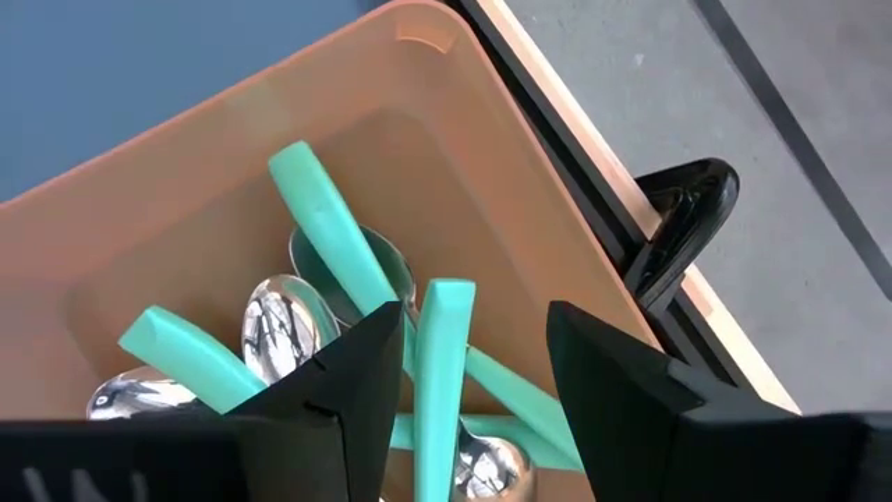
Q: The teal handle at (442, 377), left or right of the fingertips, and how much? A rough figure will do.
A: left: 1 cm
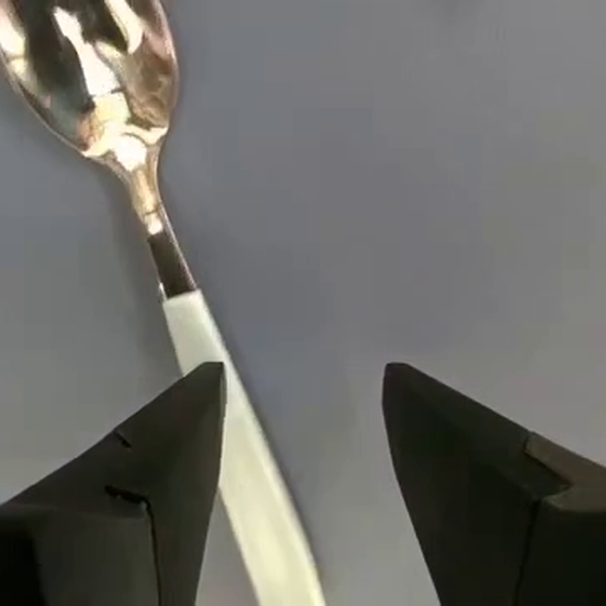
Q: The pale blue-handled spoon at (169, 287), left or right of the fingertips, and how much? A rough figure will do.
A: left: 3 cm
